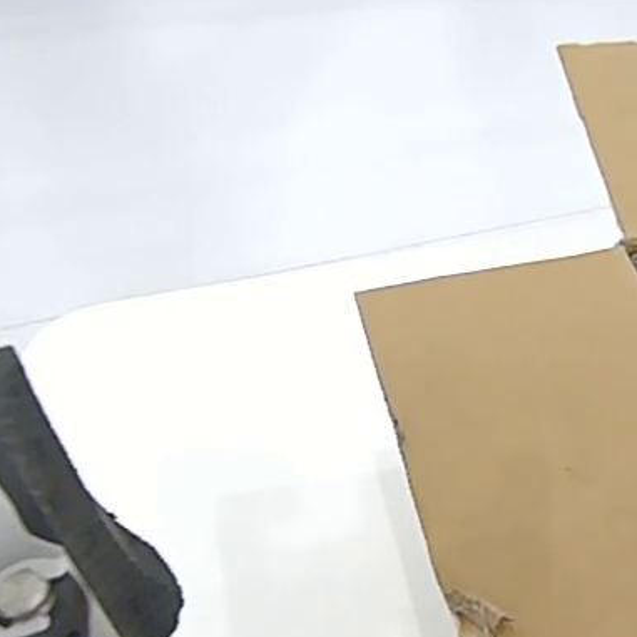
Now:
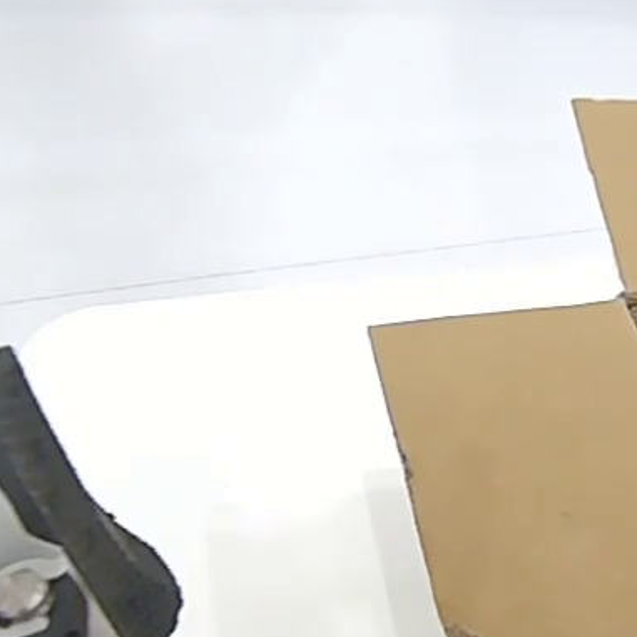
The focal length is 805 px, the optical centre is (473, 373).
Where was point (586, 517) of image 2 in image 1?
[591, 471]
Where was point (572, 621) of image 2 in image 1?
[580, 579]
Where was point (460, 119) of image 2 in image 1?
[471, 105]
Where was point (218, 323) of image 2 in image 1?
[220, 313]
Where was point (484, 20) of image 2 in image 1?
[488, 5]
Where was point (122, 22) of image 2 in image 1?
[129, 38]
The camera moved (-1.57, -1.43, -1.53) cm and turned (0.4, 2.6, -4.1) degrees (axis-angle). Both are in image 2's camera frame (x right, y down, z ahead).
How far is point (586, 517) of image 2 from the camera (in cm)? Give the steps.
In image 1: (591, 471)
Lens distortion: small
Without the rotation = (591, 471) rotated by (-0.4, -2.6, 4.1) degrees = (547, 483)
Parallax in x = 547 - 586 = -39 px
Pixels from centre = 547 - 473 = 74 px
Depth = (focal length * move right - pixels from centre * move ahead) / parallax = (805 * (-1.57) - 74 * (-1.53)) / (-39) = (-1263.85 - (-113.22)) / (-39) = -1150.63 / (-39) = 29.5 cm
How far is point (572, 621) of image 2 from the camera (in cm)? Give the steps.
In image 1: (580, 579)
Lens distortion: small
Without the rotation = (580, 579) rotated by (-0.4, -2.6, 4.1) degrees = (528, 590)
Parallax in x = 528 - 572 = -44 px
Pixels from centre = 528 - 473 = 55 px
Depth = (focal length * move right - pixels from centre * move ahead) / parallax = (805 * (-1.57) - 55 * (-1.53)) / (-44) = (-1263.85 - (-84.15)) / (-44) = -1179.7 / (-44) = 26.8 cm
